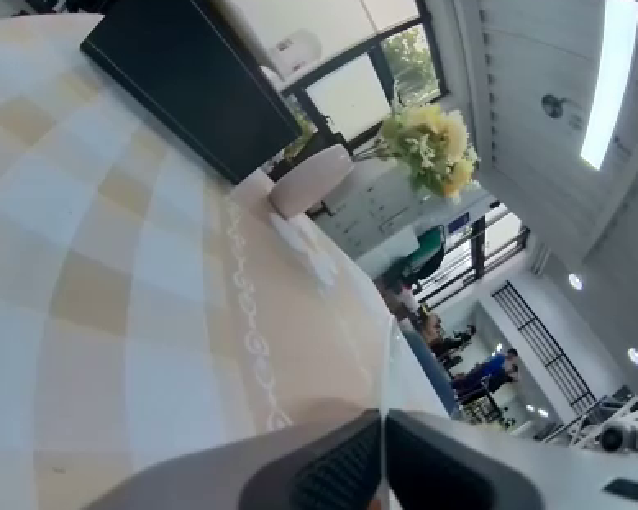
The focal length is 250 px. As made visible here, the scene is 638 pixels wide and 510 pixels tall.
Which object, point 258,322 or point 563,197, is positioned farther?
point 563,197

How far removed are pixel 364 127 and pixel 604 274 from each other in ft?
10.716

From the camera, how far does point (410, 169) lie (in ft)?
1.042

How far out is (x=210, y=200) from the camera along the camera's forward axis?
0.712ft

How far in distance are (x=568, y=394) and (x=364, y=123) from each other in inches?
185.19

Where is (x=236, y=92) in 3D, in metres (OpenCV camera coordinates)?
(-0.079, -0.146, 0.212)

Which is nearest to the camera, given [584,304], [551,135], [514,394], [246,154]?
[246,154]

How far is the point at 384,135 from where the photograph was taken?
0.336m

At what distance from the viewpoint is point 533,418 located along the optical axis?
7.501ft

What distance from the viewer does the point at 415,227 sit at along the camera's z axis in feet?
9.724

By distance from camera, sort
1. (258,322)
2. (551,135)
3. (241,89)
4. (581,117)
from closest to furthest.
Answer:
1. (258,322)
2. (241,89)
3. (581,117)
4. (551,135)

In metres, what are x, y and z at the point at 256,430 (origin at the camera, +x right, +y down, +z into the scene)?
(-0.034, 0.082, 0.104)

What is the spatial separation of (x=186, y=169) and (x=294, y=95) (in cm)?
249.5

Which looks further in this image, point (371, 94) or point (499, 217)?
point (499, 217)

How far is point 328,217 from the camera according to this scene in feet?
8.189

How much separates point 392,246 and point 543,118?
2208 millimetres

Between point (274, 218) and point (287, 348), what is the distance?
0.660ft

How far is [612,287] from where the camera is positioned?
5.003 feet

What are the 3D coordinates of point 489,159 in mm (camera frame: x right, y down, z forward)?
(2209, -1379, 2758)

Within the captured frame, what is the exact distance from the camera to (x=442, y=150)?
30.6cm

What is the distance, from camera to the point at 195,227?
177 mm

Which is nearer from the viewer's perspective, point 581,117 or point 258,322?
point 258,322

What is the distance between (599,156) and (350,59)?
90.38 inches
